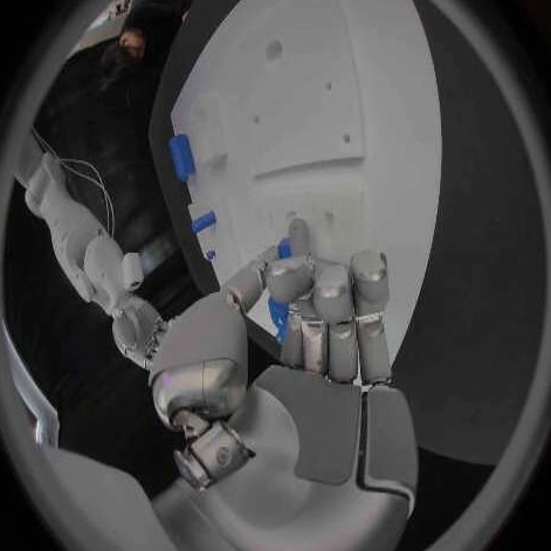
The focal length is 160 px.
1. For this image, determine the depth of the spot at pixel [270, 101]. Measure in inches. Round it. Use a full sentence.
The camera is separated from the spot at pixel [270, 101] by 4 inches.
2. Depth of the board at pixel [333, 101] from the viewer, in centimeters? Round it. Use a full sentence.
The board at pixel [333, 101] is at a depth of 7 centimeters.
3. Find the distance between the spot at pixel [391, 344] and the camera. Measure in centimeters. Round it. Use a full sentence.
The camera sees the spot at pixel [391, 344] at a depth of 13 centimeters.
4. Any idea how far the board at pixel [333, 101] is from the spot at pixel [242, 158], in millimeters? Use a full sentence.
The board at pixel [333, 101] and the spot at pixel [242, 158] sit about 109 millimeters from each other.
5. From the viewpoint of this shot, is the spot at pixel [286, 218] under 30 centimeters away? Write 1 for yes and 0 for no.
1
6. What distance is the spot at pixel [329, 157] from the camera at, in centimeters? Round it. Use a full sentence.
In camera coordinates, the spot at pixel [329, 157] has a depth of 9 centimeters.
